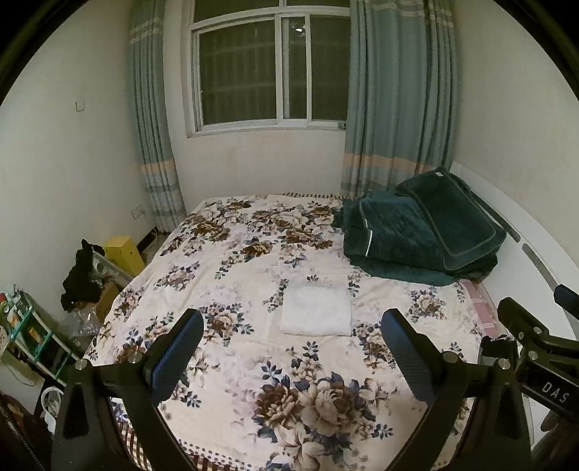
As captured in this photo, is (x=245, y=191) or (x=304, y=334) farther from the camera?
(x=245, y=191)

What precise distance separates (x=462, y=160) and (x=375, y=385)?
5.310 feet

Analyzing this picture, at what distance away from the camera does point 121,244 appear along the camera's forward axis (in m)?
1.413

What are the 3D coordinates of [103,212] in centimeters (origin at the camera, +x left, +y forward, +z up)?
(165.8, 143.2, 29.0)

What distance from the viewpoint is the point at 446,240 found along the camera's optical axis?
87.8 cm

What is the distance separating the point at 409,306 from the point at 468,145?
129.3cm

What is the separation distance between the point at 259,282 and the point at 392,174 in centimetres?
135.2

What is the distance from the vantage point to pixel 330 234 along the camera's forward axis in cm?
122.1

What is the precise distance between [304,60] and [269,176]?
1.055m

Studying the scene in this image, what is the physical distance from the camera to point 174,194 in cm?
191.0

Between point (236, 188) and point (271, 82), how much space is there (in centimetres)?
100.3

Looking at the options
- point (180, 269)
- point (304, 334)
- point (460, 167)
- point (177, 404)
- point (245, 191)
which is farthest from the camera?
point (245, 191)

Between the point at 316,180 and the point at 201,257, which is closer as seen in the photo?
the point at 201,257

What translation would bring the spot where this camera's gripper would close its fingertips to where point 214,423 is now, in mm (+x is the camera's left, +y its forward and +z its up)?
(223, 335, -486)

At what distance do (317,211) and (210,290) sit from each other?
830 mm

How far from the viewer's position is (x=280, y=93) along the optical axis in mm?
1521

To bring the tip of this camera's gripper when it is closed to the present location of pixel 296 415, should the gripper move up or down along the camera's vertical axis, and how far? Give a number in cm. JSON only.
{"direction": "down", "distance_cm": 45.9}

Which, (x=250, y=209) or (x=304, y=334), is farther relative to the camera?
(x=250, y=209)

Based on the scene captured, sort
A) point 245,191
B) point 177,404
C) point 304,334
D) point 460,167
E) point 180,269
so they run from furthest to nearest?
point 245,191 → point 460,167 → point 180,269 → point 304,334 → point 177,404

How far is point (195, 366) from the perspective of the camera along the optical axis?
2.036 ft

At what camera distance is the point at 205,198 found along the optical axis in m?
2.011

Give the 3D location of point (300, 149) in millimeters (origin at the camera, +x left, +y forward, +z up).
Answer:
(-72, 1644, 755)

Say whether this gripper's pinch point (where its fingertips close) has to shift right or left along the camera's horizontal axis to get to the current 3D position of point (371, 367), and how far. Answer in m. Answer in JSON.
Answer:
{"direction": "right", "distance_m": 0.270}

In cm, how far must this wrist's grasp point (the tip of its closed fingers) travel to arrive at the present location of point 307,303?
70.6

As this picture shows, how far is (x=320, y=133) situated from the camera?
5.093ft

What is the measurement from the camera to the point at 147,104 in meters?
1.357

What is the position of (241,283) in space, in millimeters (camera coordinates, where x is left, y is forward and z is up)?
(215, 947, -166)
